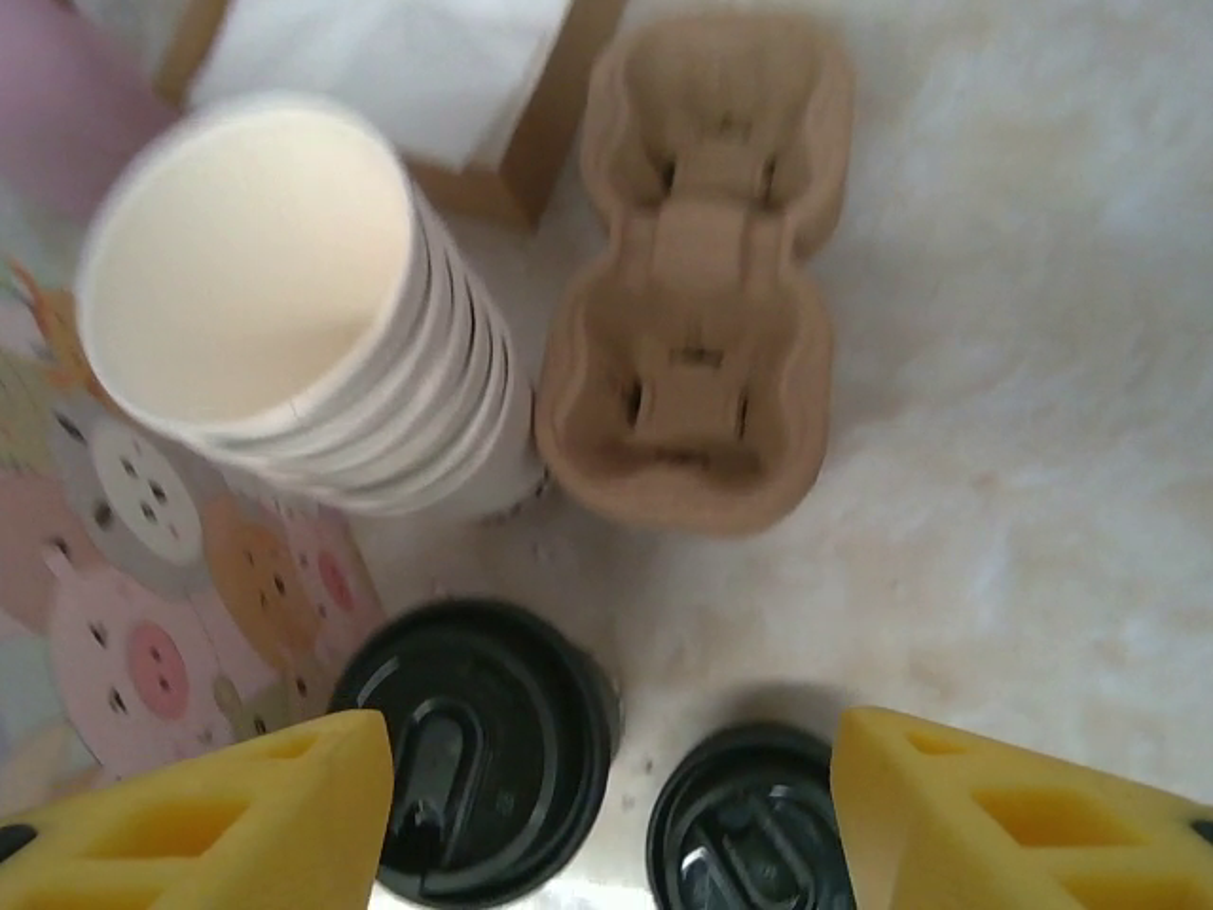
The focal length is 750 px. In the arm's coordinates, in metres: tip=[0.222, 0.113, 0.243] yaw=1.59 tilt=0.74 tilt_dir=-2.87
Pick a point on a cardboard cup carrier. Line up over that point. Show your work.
Cardboard cup carrier: at (692, 323)
Going straight down, the gripper lands at: (730, 686)
Gap right in the image: about -0.005 m
Gap up in the image: about 0.141 m
Image right, in the arm's axes = (cos(yaw), sin(yaw)) = (cos(1.59), sin(1.59)) = (-0.019, 1.000)
Image up, in the arm's axes = (-sin(yaw), cos(yaw)) = (-1.000, -0.019)
Move = gap right * image right + gap up * image up = -0.005 * (-0.019, 1.000) + 0.141 * (-1.000, -0.019) = (-0.141, -0.008) m
Goal = tip + move = (0.222, 0.113) + (-0.141, -0.008) = (0.081, 0.105) m
Distance to move = sqrt((-0.141)^2 + (-0.008)^2) = 0.141 m
Lined up before moving (within 0.02 m)? 0.141 >= 0.02, so no
